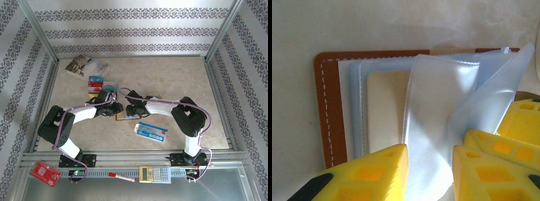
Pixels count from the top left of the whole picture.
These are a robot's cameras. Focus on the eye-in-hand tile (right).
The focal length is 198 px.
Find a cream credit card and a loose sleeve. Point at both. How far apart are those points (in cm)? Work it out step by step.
Cream credit card: pixel (384, 106), depth ≈ 10.2 cm
Loose sleeve: pixel (432, 111), depth ≈ 11.7 cm
Difference in the image plane ≈ 2.5 cm
Depth difference = 11.7 − 10.2 = 1.5 cm
Straight-line distance = √(difference in the image plane² + depth difference²) = √(2.5² + 1.5²) = 2.9 cm
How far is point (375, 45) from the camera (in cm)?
9.7
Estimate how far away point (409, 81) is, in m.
0.107
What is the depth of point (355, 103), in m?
0.094
